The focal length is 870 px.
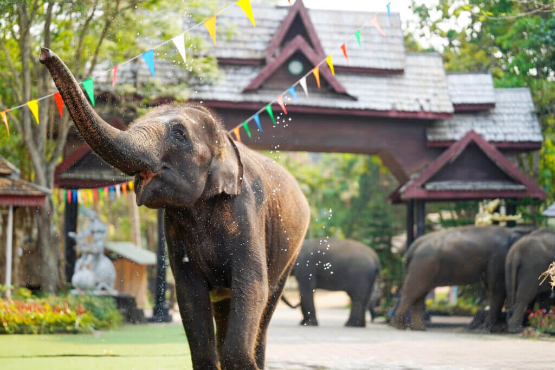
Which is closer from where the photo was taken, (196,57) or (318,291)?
(196,57)

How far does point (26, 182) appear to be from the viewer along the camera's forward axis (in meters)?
13.6

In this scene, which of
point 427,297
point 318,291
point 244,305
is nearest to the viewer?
point 244,305

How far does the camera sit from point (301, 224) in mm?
6723

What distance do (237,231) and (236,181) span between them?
0.99ft

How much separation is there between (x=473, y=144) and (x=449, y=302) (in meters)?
8.47

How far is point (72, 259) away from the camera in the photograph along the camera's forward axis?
15.6 metres

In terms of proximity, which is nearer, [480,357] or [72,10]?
[480,357]

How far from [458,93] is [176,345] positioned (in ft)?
27.7

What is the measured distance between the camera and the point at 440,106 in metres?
15.0

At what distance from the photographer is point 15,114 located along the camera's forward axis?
14516 mm

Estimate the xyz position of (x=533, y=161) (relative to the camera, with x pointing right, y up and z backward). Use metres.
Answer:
(4.87, 0.45, -16.52)

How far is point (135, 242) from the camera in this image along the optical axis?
84.7 ft

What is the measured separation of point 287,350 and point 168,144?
477 cm

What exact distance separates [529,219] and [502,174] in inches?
53.3

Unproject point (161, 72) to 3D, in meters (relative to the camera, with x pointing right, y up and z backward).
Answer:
(-1.97, 1.91, -14.70)

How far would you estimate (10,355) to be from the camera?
323 inches

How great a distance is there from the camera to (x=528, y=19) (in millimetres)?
14180

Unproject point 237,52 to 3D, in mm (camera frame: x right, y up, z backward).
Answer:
(-709, 2332, -15250)

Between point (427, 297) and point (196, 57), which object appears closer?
point (196, 57)

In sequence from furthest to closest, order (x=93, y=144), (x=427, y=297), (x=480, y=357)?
(x=427, y=297), (x=480, y=357), (x=93, y=144)

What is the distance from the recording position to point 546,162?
16953 mm

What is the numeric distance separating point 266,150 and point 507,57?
20.4 ft
